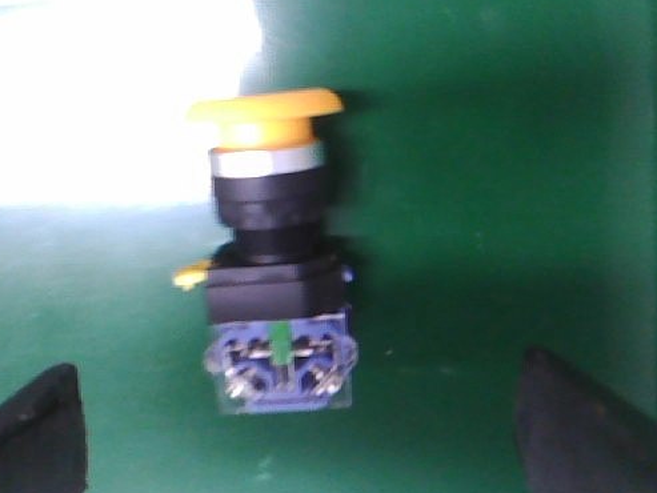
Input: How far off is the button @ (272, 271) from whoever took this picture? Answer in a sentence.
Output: The camera sees the button @ (272, 271) at a depth of 17 cm.
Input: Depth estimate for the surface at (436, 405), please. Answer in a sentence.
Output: The estimated depth of the surface at (436, 405) from the camera is 19 cm.
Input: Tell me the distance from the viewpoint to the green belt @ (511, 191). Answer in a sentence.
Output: The estimated depth of the green belt @ (511, 191) from the camera is 18 cm.
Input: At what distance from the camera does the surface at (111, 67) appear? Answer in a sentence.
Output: From the lens, the surface at (111, 67) is about 18 cm away.
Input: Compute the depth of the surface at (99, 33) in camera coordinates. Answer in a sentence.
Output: The surface at (99, 33) lies at roughly 18 cm from the camera.
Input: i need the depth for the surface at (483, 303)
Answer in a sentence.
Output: The surface at (483, 303) is at a depth of 19 cm.
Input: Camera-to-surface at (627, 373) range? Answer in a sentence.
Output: The depth of the surface at (627, 373) is 19 cm.
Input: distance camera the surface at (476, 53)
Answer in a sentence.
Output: The camera sees the surface at (476, 53) at a depth of 18 cm.
